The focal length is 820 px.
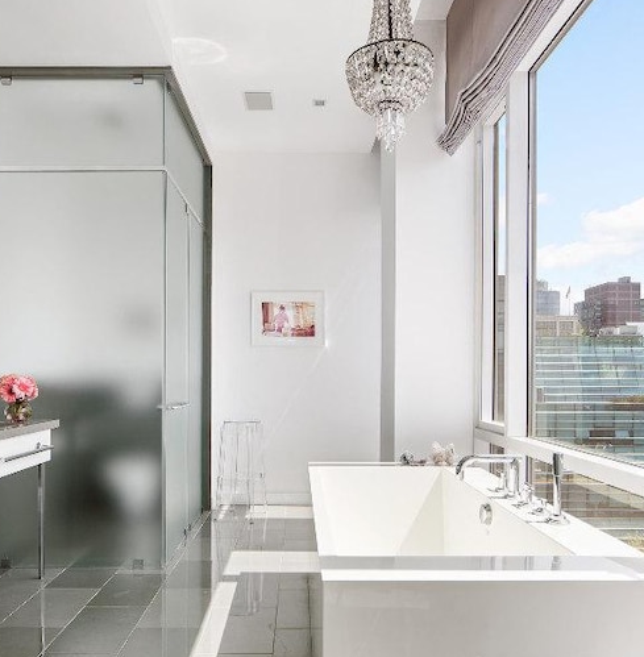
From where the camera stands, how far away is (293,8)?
12.5 ft

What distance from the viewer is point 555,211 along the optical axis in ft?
10.8

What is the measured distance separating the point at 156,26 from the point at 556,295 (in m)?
2.10

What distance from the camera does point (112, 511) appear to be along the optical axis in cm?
424

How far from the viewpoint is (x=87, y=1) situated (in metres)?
3.31

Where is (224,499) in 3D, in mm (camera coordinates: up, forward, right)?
(-1281, 6209, -732)

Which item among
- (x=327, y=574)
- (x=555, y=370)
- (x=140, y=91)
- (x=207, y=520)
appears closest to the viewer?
(x=327, y=574)

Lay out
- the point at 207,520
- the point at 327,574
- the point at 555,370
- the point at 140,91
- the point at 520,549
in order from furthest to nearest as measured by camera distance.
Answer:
1. the point at 207,520
2. the point at 140,91
3. the point at 555,370
4. the point at 520,549
5. the point at 327,574

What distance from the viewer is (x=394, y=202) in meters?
4.35

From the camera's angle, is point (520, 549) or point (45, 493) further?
point (45, 493)

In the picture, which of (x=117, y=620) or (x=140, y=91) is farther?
(x=140, y=91)

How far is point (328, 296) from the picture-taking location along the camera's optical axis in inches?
254

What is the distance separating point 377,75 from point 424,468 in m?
1.76

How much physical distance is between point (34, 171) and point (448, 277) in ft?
7.19

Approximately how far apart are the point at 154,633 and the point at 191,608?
0.34m

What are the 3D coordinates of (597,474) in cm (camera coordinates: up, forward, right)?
(-46, 264, 86)

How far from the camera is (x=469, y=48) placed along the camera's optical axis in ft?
11.5

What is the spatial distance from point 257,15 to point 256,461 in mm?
3545

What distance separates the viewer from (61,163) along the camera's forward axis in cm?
414

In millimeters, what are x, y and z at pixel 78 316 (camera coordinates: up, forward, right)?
(61, 4191, -1252)

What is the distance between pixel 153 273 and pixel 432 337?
4.89 ft

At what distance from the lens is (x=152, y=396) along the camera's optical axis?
4.27 metres

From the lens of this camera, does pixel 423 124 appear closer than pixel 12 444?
No
